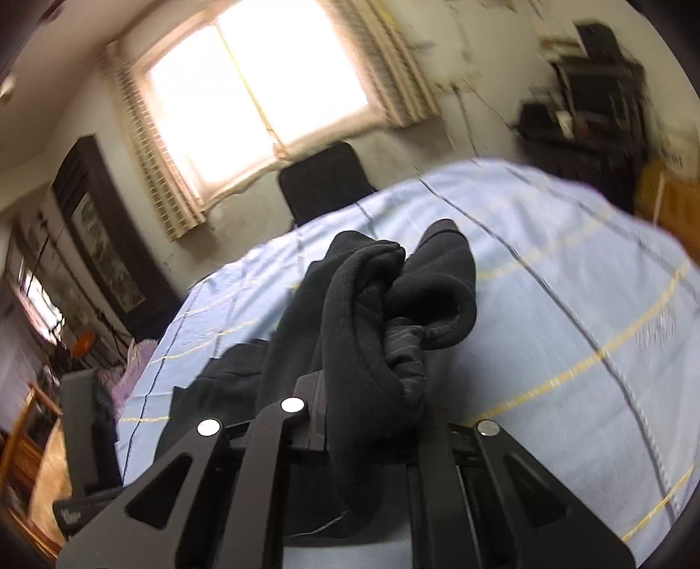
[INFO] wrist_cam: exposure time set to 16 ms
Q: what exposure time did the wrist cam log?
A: 16 ms
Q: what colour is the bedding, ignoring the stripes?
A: The bedding is light blue.
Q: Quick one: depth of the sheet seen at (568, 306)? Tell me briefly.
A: Roughly 20.0 cm.
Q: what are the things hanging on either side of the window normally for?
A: They're curtains, used to block light and give privacy.
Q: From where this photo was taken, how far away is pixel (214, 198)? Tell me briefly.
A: Somewhere near 138.1 cm.
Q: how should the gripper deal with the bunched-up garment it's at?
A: Pinch a thick fold firmly and lift slowly so the fabric doesn't slip out or drag the bedding along.
